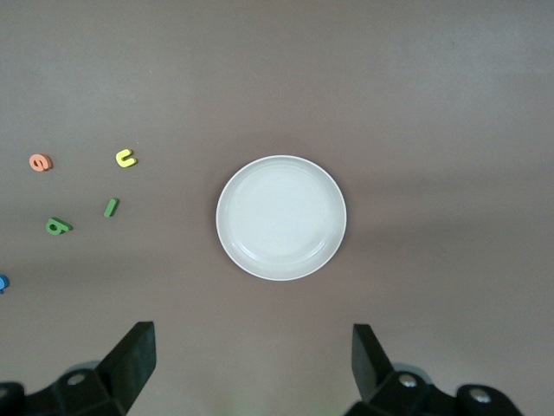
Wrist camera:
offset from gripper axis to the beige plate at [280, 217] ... right 17 mm, up 4 mm
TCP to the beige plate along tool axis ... 368 mm
